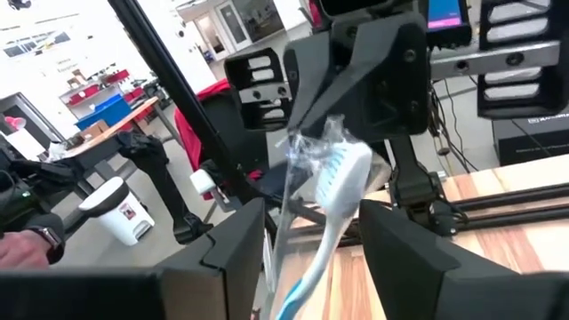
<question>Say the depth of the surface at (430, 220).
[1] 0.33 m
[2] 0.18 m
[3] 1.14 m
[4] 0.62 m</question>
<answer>4</answer>
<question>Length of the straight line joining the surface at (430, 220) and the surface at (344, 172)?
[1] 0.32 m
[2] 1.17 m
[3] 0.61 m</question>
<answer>3</answer>
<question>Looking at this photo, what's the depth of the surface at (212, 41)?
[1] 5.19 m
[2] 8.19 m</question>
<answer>1</answer>
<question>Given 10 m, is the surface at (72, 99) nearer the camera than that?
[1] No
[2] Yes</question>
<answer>2</answer>
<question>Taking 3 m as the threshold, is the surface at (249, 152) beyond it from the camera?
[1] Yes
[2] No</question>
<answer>2</answer>
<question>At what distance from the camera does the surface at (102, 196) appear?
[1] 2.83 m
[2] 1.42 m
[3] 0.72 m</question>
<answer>1</answer>
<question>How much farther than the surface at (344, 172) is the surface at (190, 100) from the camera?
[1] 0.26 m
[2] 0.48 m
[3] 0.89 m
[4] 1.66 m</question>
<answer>2</answer>
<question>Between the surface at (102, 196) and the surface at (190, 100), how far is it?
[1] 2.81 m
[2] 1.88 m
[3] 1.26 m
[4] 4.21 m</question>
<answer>1</answer>
